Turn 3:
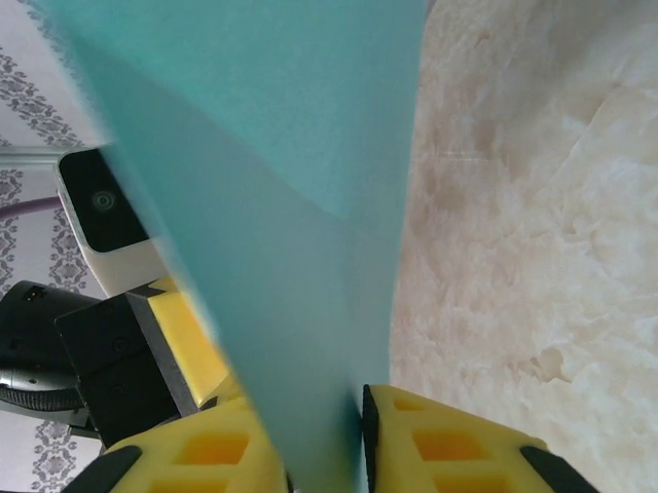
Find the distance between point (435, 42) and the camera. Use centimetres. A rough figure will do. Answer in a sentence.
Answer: I'd say 49 cm.
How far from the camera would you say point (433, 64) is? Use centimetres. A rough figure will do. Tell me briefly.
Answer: Somewhere near 50 cm.
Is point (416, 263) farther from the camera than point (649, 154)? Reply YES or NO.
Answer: YES.
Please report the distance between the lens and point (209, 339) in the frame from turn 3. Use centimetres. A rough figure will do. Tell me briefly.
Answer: Approximately 11 cm.
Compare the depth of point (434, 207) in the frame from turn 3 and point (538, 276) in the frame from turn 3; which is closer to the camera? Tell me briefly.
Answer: Closer: point (538, 276) in the frame from turn 3
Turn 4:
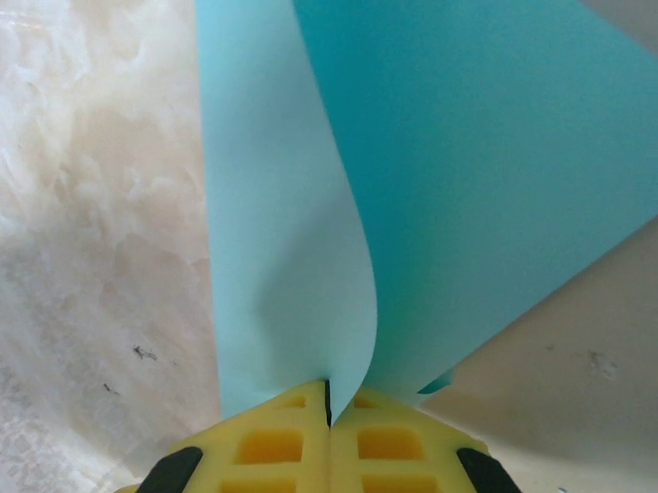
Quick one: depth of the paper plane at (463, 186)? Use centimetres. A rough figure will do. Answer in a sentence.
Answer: The depth is 7 cm.
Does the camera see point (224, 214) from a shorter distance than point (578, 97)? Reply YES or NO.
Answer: NO.
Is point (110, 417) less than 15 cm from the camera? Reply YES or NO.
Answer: NO.
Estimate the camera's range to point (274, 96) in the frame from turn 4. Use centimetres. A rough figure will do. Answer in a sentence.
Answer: Point (274, 96) in the frame from turn 4 sits about 8 cm away.
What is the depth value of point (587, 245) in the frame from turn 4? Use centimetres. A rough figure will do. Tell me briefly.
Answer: 6 cm.
